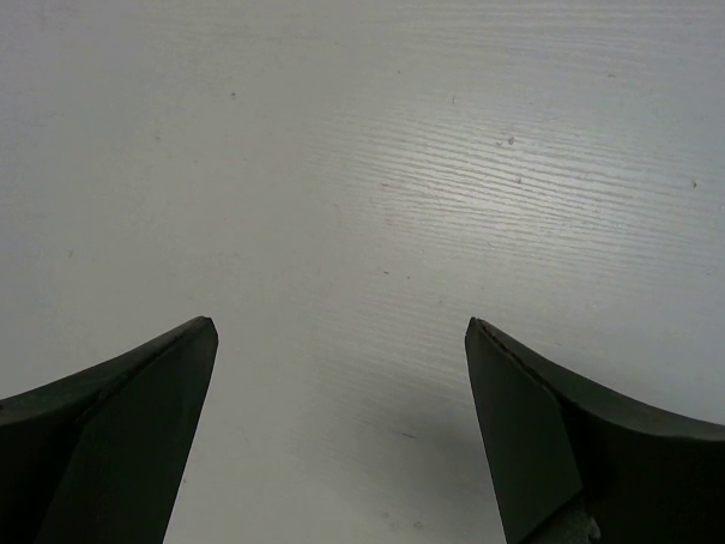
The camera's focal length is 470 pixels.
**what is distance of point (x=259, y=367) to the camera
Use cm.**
~31.0 cm.

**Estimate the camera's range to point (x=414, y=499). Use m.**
~0.272 m.

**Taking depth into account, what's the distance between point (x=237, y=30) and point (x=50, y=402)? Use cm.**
~30.8 cm.

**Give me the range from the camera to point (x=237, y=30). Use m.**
~0.321 m.

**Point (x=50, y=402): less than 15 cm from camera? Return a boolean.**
True

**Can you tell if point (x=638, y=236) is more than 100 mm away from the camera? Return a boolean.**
True

